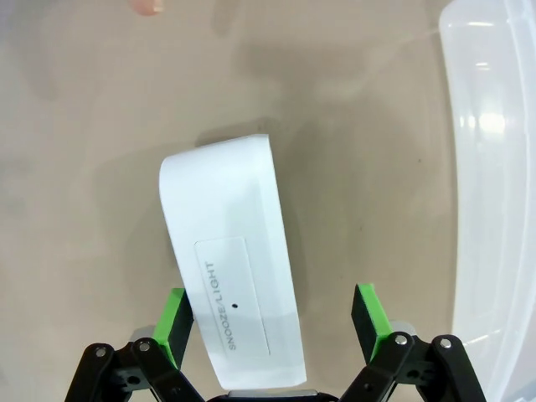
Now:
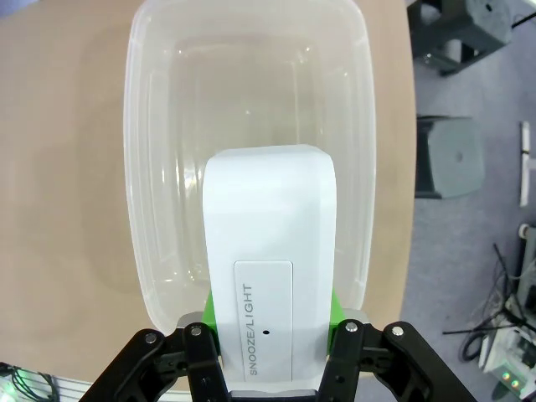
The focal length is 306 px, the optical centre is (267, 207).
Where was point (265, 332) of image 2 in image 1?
moved
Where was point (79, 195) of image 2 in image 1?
[294, 288]
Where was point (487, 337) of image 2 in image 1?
out of view
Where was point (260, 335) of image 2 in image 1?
moved
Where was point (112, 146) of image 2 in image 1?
[356, 196]
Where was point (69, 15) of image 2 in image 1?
out of view
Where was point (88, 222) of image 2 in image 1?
[312, 323]
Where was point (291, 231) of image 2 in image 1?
moved
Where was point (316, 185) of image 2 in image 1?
moved
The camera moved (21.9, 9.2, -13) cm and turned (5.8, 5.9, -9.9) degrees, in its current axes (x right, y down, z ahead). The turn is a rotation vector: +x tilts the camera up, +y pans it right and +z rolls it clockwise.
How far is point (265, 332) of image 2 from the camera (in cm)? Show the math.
Match in image 1: it moved, so can't triangulate
Depth ≈ 10.8 cm
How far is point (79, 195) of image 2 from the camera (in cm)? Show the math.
Match in image 1: (294, 288)
Lens distortion: too large to triangulate
Depth ≈ 33.1 cm
